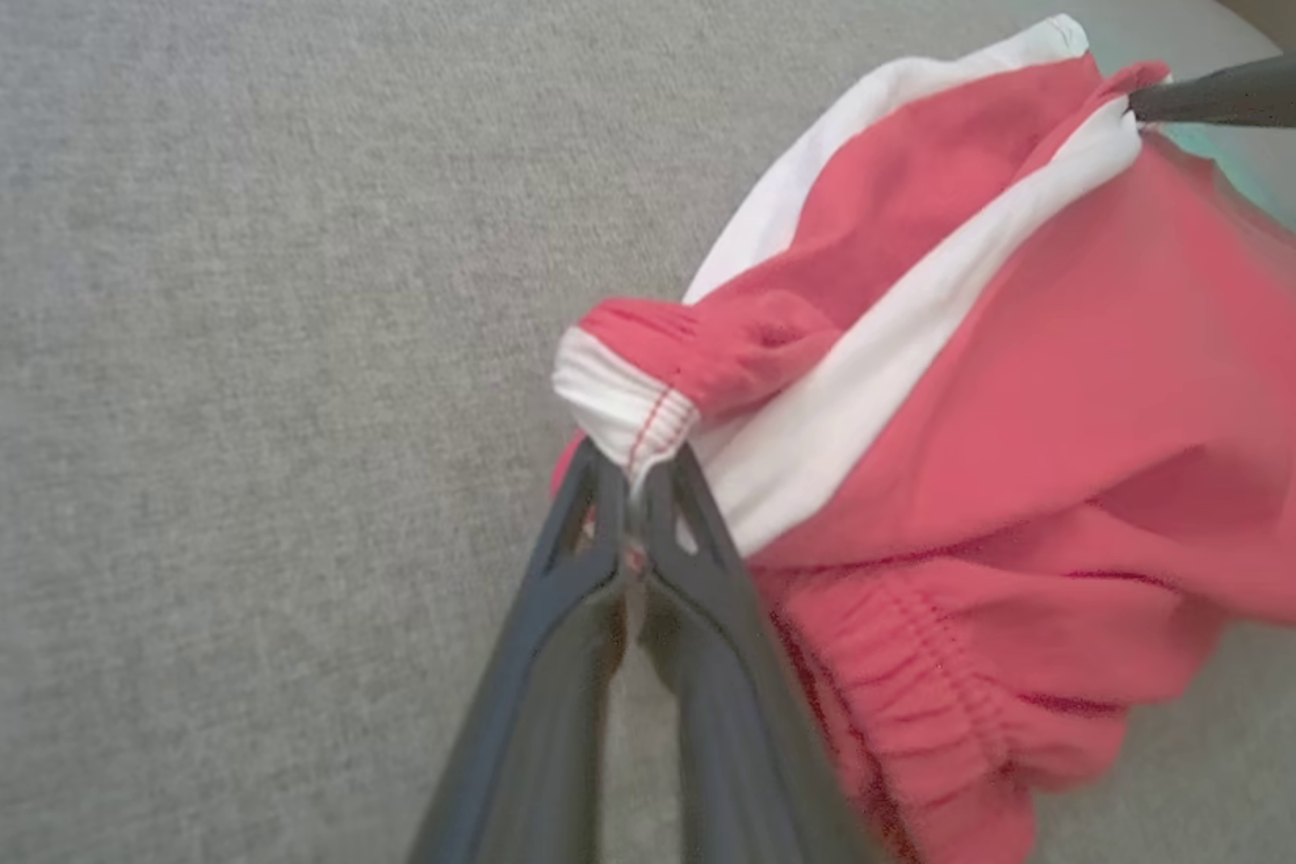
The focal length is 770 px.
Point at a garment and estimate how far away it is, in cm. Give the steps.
Position in the image: (1039, 391)
Endpoints: (793, 151), (1206, 655)
Size in pixels = sqrt((1206 - 793)^2 + (655 - 151)^2) = 652 px
Physical size: about 13.3 cm
Distance = focal length * physical size / size in pixels = 770 * 13.3 / 652 = 15.7 cm
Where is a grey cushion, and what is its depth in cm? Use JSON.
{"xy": [179, 106], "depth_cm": 13.8}
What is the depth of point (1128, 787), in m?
0.165
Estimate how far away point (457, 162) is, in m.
0.157
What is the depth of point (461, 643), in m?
0.118
